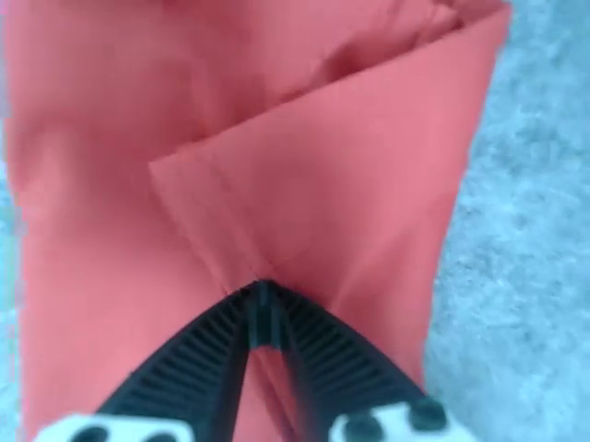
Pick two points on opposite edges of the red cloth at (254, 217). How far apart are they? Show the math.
Real span ≈ 13.5 cm
Edge pixels: (22, 217), (449, 217)
Span in pixels = 449 − 22 = 427 px
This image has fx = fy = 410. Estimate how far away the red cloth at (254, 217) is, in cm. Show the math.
Depth = focal length × real span / span in pixels = 410 × 13.5 / 427 = 13.0 cm
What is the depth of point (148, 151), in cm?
13.0
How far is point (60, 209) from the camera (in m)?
0.133
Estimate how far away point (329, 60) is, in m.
0.119
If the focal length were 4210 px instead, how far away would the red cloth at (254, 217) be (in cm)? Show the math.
Depth = focal length × real span / span in pixels = 4210 × 13.5 / 427 = 133.1 cm
